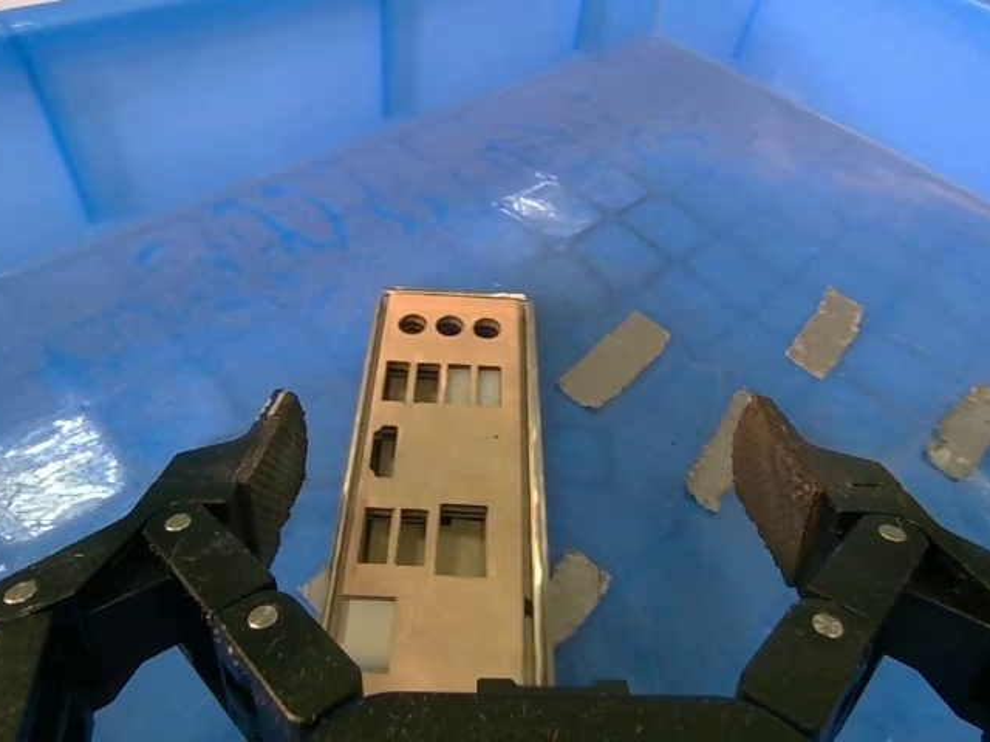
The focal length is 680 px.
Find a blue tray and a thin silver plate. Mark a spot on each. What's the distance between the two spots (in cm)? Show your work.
Blue tray: pixel (218, 263), depth ≈ 22.8 cm
Thin silver plate: pixel (446, 481), depth ≈ 17.0 cm
Gap in the image plane ≈ 10.4 cm
Depth gap = 22.8 − 17.0 = 5.8 cm
Distance = √(gap in the image plane² + depth gap²) = √(10.4² + 5.8²) = 11.9 cm
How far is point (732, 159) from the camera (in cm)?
30.7
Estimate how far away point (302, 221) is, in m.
0.246
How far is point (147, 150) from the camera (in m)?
0.224
